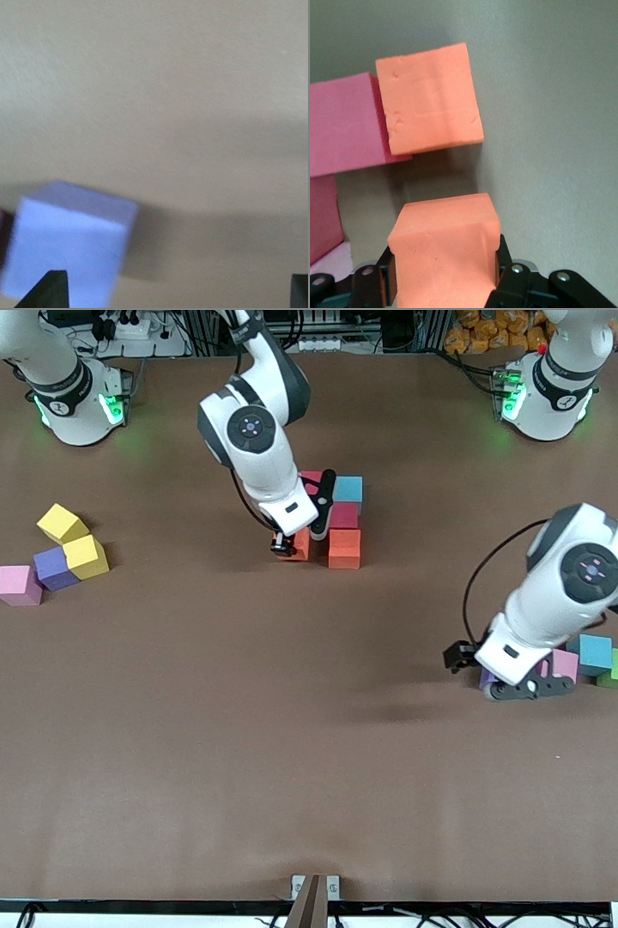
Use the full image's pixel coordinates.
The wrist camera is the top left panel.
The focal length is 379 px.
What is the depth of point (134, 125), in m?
0.274
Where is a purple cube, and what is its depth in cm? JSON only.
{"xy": [64, 243], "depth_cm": 22.1}
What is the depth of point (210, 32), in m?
0.272
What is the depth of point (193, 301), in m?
0.293
